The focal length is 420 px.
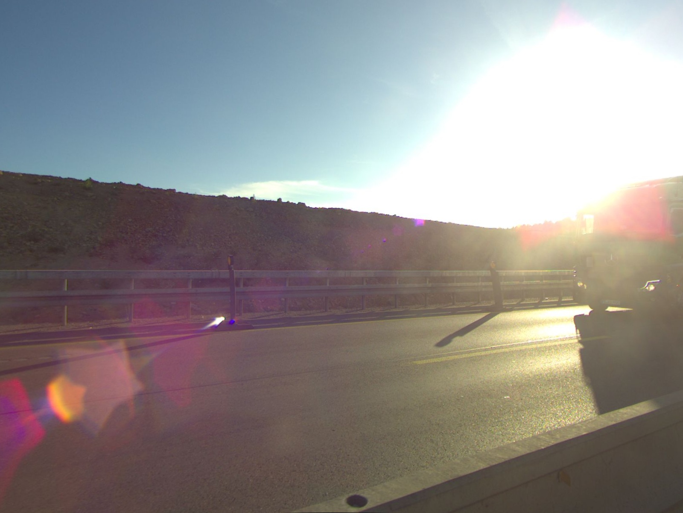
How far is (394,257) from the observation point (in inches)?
863

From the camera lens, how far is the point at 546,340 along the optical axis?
7755 mm

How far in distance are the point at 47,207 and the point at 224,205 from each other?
7.06 meters

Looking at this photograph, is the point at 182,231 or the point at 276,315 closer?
the point at 276,315

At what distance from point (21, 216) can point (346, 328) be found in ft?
43.5

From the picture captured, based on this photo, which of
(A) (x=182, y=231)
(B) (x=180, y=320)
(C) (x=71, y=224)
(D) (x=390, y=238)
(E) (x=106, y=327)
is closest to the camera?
(E) (x=106, y=327)

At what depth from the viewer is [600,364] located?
5.97 meters

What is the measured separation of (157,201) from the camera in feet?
60.4

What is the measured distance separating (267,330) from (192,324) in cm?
163

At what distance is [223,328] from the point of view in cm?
829

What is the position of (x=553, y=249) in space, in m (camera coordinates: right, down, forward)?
(15.78, -0.47, 31.42)

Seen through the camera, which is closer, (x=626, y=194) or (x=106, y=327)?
(x=106, y=327)

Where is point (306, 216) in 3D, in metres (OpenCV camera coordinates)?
(-1.89, -2.08, 22.50)

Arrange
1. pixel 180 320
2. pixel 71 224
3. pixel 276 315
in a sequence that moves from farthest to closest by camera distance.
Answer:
pixel 71 224
pixel 276 315
pixel 180 320

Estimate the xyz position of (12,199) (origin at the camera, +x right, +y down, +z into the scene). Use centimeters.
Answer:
(-1204, -200, 1524)

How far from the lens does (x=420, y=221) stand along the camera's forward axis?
27196 mm

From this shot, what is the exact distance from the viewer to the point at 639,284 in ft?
36.8

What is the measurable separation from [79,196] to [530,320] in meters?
16.8

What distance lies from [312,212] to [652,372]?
18.7 metres

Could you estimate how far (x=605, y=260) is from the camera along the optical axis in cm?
1300

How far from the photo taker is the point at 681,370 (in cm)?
576

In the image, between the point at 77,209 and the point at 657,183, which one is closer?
the point at 657,183

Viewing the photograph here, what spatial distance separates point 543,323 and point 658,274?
15.5 feet
